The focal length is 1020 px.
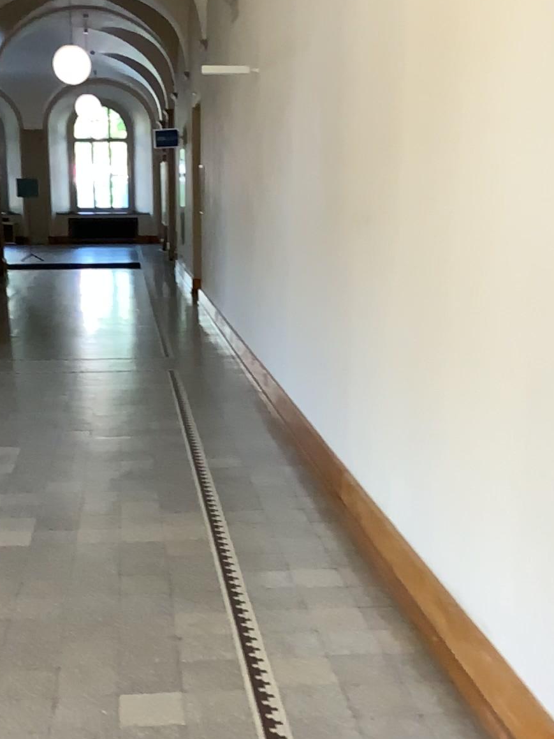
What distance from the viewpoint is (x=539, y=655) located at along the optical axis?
2658mm

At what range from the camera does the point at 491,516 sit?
118 inches

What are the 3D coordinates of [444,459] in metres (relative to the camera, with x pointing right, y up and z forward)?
(0.56, -0.30, 3.45)

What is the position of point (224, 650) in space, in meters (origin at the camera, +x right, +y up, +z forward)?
(-0.18, -0.95, 3.40)

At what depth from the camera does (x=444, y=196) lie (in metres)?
3.43

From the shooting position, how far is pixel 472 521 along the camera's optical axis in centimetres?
316

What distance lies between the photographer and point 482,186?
308 centimetres

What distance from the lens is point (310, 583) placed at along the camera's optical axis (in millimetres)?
4034

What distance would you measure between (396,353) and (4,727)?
206 centimetres

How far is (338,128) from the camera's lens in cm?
499

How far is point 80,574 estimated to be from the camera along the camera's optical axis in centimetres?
406

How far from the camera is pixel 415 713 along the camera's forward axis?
3020 millimetres

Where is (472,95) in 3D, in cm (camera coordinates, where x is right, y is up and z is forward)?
(58, 82, 315)
